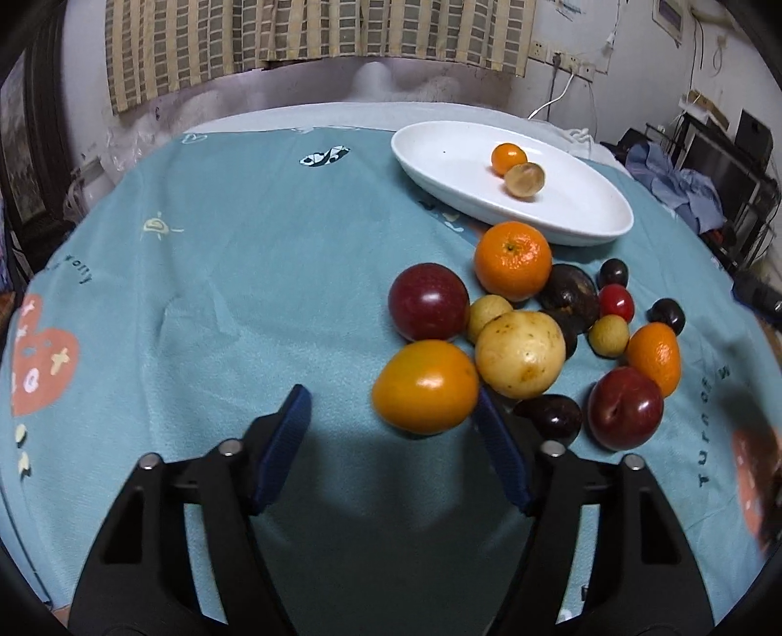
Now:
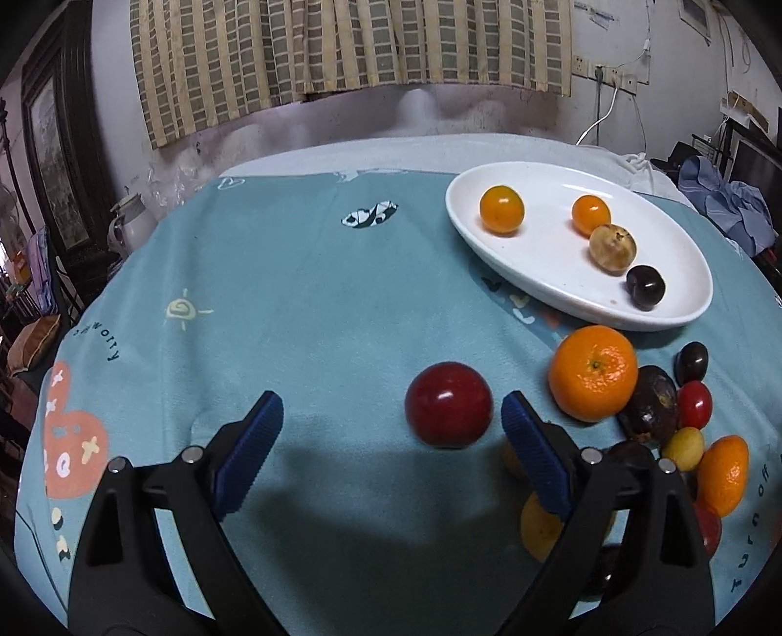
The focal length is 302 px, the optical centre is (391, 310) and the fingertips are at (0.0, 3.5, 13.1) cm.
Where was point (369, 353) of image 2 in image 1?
[321, 250]
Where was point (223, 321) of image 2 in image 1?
[192, 236]
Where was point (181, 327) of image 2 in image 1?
[157, 237]
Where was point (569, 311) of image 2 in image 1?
[491, 221]
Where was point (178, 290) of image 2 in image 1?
[153, 213]
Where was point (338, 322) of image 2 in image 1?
[295, 229]
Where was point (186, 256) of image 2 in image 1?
[158, 190]
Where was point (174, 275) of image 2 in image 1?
[148, 204]
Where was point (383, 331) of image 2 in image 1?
[333, 235]
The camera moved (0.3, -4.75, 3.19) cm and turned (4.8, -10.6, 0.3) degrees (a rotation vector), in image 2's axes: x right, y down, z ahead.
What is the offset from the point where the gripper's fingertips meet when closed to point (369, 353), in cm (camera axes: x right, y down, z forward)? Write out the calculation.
Same point in image 1: (321, 250)
Lens distortion: small
Corrected for the turn = (321, 250) rotated by (-4.8, 10.6, -0.3) degrees = (378, 277)
Shift in y = 277 - 353 = -76 px
Pixels from centre = 277 - 310 = -33 px
Depth = (focal length * move down - pixels from centre * move ahead) / shift = (302 * (-4.75) - (-33) * 3.19) / (-76) = (-1434.5 - (-105.27)) / (-76) = -1329.23 / (-76) = 17.5 cm
Right of the camera = (x - centre x) * depth / focal length = (369 - 391) * 17.5 / 302 = -1.3 cm
Down from the camera = (y - centre y) * depth / focal length = (353 - 310) * 17.5 / 302 = 2.5 cm
From the fingertips = (right, down, depth) - fingertips = (-1.3, 2.5, 17.5) - (0.0, 3.5, 13.1) = (-1.3, -1.0, 4.4) cm
Would closing now pinch that exact spot? no
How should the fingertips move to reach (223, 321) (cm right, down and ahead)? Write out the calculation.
Same point in image 1: (192, 236)
Lens distortion: too large to triangulate
Depth by eye ≈ 19.0 cm
Right of the camera ≈ -11.9 cm
Down from the camera ≈ 0.8 cm
From the fingertips = (right, down, depth) - fingertips = (-11.9, 0.8, 19.0) - (0.0, 3.5, 13.1) = (-11.9, -2.7, 5.9) cm
Would closing now pinch that exact spot? no
